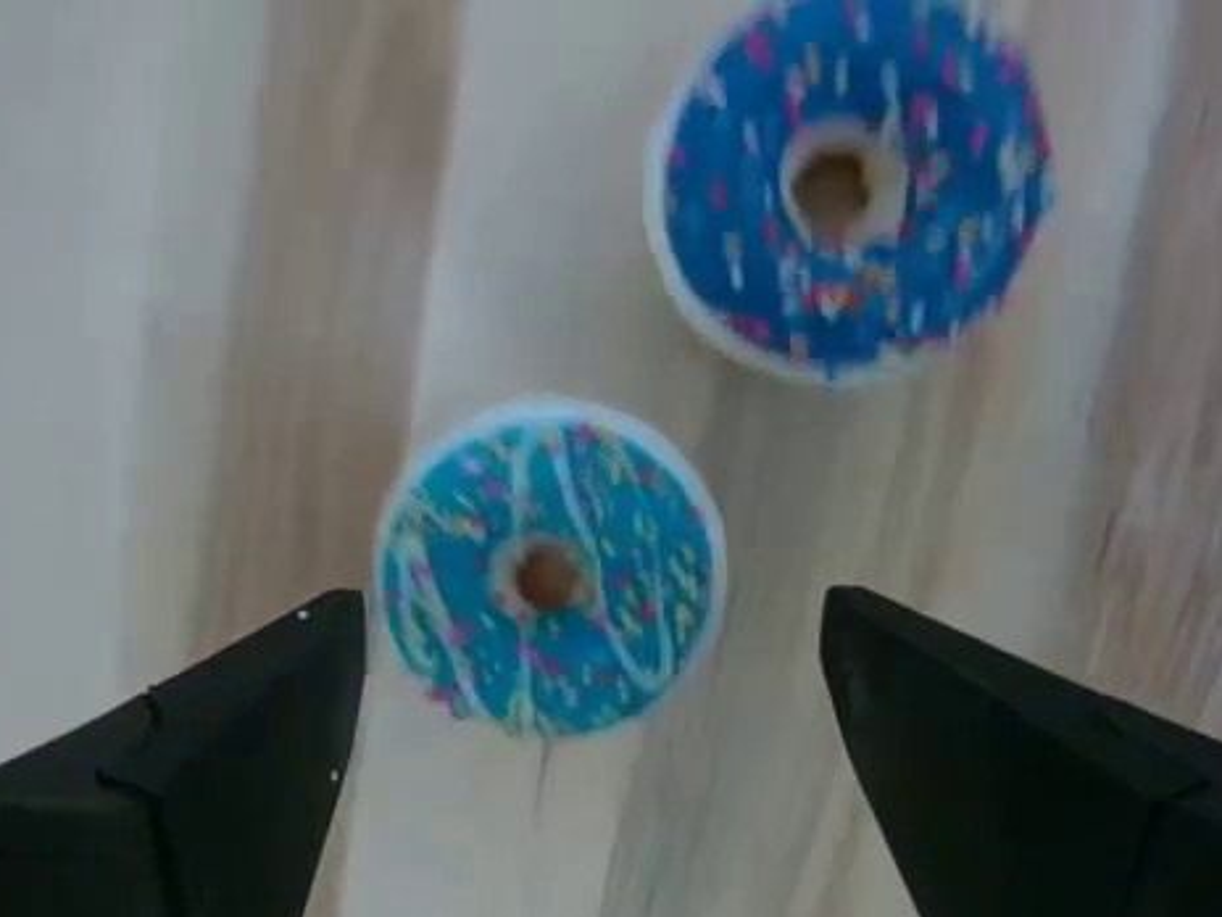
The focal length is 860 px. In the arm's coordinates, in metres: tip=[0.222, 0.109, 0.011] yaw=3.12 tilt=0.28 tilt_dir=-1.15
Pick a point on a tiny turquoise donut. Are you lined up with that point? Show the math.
Tiny turquoise donut: pixel (549, 570)
Going straight down, the gripper lands at: (601, 633)
Offset right in the image ≈ -0.006 m
Offset up in the image ≈ 0.010 m
Image right, in the arm's axes = (cos(yaw), sin(yaw)) = (cos(3.12), sin(3.12)) = (-1.000, 0.022)
Image up, in the arm's axes = (-sin(yaw), cos(yaw)) = (-0.022, -1.000)
Move = offset right × image right + offset up × image up = -0.006 × (-1.000, 0.022) + 0.010 × (-0.022, -1.000) = (0.006, -0.010) m
New position = tip + move = (0.222, 0.109) + (0.006, -0.010) = (0.228, 0.099) m
Distance to move = √(0.006² + (-0.010)²) = 0.012 m
Lined up (within 0.02 m)? 0.012 < 0.02, so yes
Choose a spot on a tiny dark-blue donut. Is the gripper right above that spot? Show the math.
Tiny dark-blue donut: pixel (851, 180)
Going straight down, the gripper lands at: (601, 633)
Offset right in the image ≈ 0.030 m
Offset up in the image ≈ 0.056 m
Image right, in the arm's axes = (cos(yaw), sin(yaw)) = (cos(3.12), sin(3.12)) = (-1.000, 0.022)
Image up, in the arm's axes = (-sin(yaw), cos(yaw)) = (-0.022, -1.000)
Move = offset right × image right + offset up × image up = 0.030 × (-1.000, 0.022) + 0.056 × (-0.022, -1.000) = (-0.031, -0.055) m
New position = tip + move = (0.222, 0.109) + (-0.031, -0.055) = (0.191, 0.054) m
Distance to move = √((-0.031)² + (-0.055)²) = 0.063 m
Lined up (within 0.02 m)? 0.063 ≥ 0.02, so no
